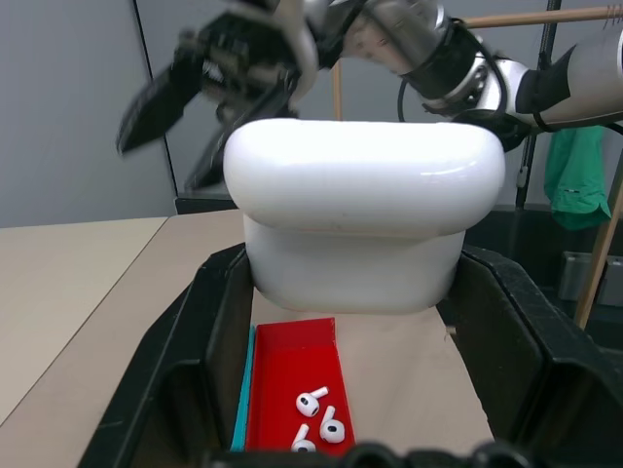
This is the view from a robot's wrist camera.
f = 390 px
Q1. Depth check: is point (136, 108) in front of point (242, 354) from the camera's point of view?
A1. No.

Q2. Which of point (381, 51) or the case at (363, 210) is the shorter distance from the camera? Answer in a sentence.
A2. The closer one is the case at (363, 210).

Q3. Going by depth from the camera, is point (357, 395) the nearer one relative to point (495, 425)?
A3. No.

